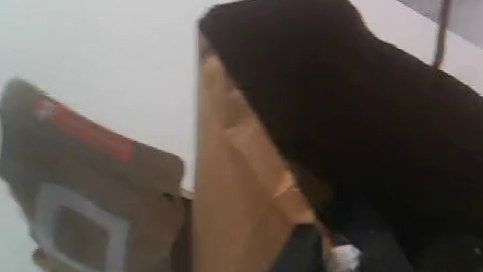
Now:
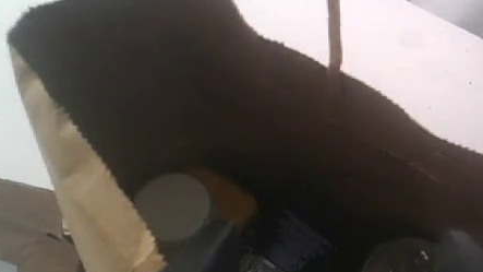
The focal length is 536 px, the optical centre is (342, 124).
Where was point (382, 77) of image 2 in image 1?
hidden
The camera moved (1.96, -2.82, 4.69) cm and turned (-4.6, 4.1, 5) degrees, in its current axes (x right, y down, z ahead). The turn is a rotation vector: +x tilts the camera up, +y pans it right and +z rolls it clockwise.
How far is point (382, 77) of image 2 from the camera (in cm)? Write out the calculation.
Same point in image 1: hidden, so can't triangulate
Depth ≈ 57.0 cm
